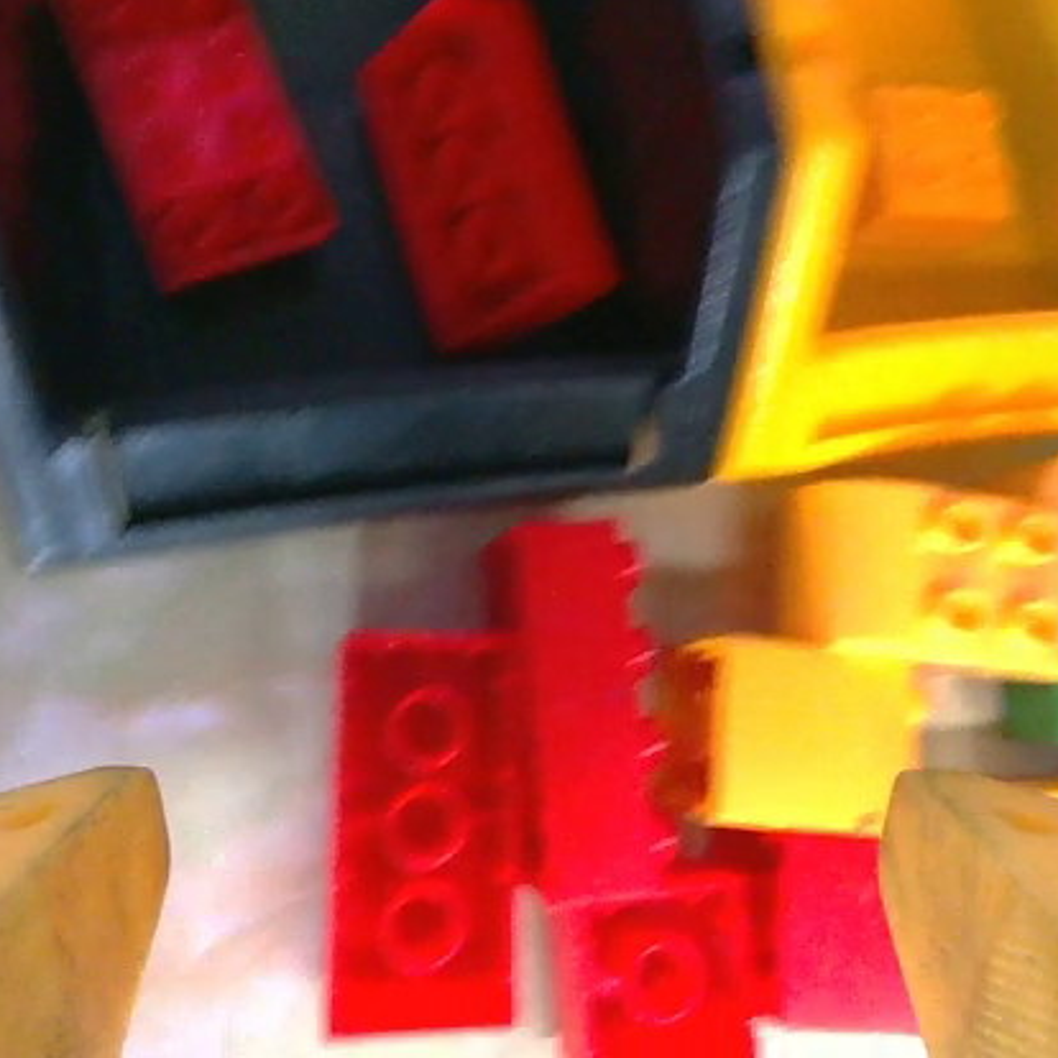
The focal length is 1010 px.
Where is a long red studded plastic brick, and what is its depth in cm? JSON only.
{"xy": [507, 251], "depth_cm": 19.0}
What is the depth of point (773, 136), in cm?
14.9
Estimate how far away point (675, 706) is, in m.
0.191
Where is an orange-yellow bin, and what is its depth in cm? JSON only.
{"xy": [1041, 47], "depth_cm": 24.0}
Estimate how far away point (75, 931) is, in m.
0.076
